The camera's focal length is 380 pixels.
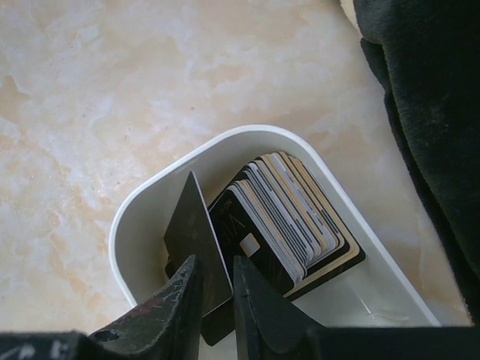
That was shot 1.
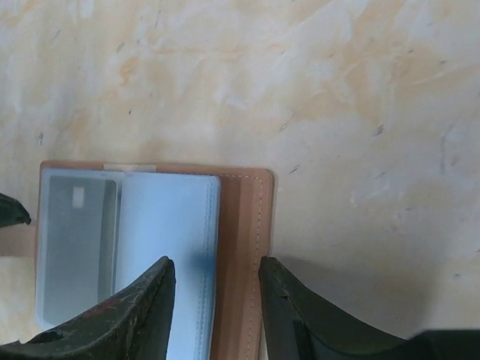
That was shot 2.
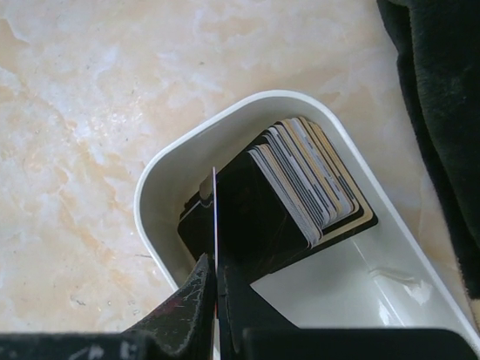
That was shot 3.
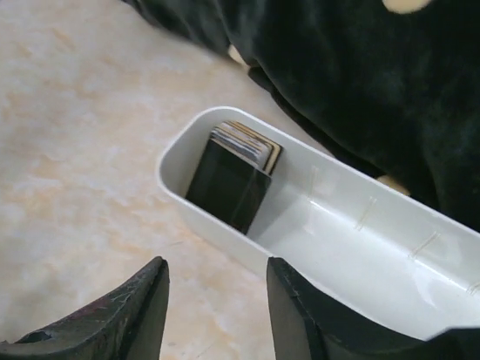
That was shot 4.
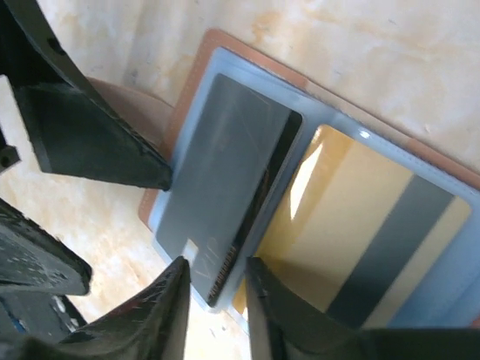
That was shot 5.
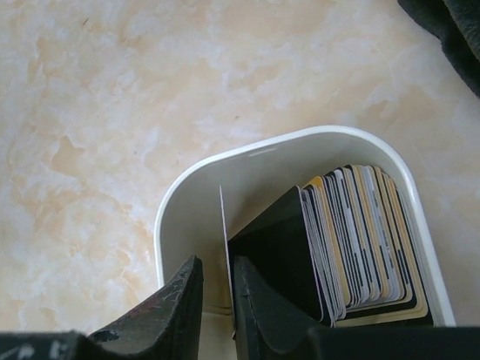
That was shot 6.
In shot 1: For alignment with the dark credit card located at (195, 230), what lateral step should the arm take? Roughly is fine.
1 cm to the left
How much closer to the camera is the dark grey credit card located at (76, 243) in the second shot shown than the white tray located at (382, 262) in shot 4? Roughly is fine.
15 cm
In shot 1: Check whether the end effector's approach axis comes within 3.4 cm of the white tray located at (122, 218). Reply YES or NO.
NO
